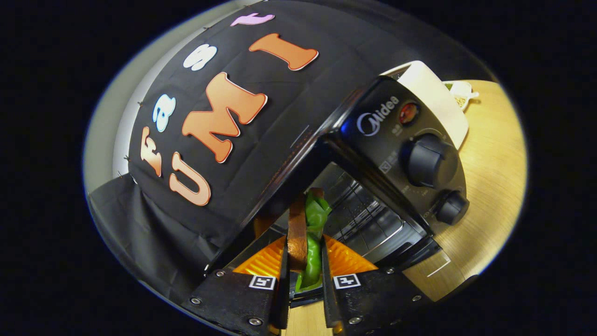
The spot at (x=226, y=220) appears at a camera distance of 68.0 cm.
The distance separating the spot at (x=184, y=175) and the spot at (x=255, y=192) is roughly 39.4 cm.
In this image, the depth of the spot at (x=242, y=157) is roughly 55.6 cm.
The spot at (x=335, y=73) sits 43.2 cm from the camera.
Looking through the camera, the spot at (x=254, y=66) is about 41.7 cm away.
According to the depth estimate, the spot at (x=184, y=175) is 58.8 cm from the camera.
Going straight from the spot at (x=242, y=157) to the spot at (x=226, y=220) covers 40.3 cm.
